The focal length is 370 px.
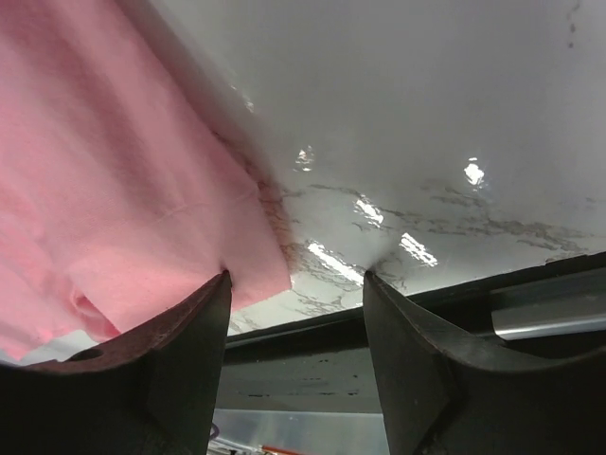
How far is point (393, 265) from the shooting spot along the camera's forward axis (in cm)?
13.7

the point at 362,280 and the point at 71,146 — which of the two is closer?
the point at 71,146

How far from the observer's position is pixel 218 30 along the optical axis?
0.257ft

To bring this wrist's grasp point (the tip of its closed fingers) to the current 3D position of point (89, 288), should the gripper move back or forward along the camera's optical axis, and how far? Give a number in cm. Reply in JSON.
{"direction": "forward", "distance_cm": 2.0}

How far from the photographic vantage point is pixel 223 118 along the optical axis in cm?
9.7

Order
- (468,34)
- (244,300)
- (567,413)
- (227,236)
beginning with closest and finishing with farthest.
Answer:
(567,413) < (468,34) < (227,236) < (244,300)

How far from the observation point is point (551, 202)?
96 mm

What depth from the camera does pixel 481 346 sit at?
0.247ft

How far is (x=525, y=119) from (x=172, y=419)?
0.100 metres

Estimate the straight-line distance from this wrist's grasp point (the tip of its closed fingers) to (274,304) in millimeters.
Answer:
46

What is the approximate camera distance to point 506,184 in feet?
0.311

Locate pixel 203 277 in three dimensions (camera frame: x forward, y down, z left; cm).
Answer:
(15.2, 2.0, 4.0)

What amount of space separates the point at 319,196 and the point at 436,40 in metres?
0.055

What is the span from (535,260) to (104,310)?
0.185m

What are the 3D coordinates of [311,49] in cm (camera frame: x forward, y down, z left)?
(7.7, -3.7, -0.2)

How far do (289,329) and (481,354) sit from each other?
0.561 feet

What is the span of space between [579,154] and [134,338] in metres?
0.109

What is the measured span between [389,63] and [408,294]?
0.330ft

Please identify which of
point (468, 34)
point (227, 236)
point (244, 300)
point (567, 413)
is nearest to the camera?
point (567, 413)

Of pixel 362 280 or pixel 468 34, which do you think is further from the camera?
pixel 362 280

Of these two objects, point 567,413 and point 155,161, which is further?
point 155,161

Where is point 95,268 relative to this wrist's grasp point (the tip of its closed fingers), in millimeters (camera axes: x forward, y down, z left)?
(7, -4, 86)

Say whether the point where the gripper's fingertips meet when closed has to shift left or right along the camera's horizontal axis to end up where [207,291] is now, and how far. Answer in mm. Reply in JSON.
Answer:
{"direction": "left", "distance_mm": 28}

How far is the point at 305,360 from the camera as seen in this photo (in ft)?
0.813

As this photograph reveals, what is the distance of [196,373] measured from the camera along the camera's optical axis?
0.318 feet

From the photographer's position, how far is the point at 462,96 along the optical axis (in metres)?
0.078

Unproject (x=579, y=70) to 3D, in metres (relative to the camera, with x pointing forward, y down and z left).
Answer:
(0.069, -0.030, -0.053)
